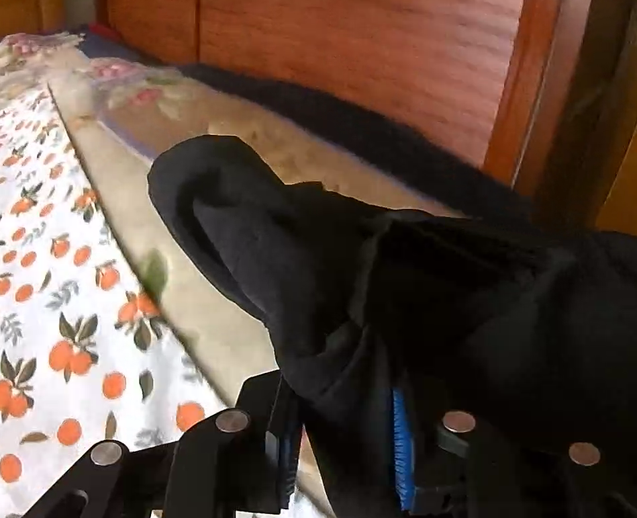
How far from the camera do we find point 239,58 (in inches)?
27.00

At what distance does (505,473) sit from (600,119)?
94.1 centimetres

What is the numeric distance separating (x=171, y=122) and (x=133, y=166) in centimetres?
8.9

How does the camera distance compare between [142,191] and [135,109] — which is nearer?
[142,191]

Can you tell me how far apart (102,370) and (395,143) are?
1.216 feet

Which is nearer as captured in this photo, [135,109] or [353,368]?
[353,368]

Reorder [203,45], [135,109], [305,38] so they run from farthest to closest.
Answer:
[203,45] > [305,38] > [135,109]

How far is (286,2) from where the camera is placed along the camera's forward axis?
0.544 m

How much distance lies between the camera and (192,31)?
0.759 meters

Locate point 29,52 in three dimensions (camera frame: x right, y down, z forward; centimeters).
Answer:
(-93.0, -62.7, 94.5)

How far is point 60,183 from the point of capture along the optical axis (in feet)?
1.308

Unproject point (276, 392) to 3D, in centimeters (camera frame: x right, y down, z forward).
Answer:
(-1.0, 3.1, 9.4)

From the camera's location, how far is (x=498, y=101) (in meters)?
0.391

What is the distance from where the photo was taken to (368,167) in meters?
0.411

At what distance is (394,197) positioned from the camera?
0.378 m

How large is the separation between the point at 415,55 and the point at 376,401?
0.450 metres

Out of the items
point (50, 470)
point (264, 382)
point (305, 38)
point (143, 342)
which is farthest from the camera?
point (305, 38)

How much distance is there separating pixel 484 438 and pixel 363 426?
36 mm

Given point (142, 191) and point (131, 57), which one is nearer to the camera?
point (142, 191)

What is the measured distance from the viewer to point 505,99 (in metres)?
0.383

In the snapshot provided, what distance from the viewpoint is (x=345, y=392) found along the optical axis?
0.324 feet

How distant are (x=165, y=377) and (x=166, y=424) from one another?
0.109ft

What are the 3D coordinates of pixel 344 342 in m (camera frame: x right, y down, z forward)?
(0.006, 0.021, 0.102)
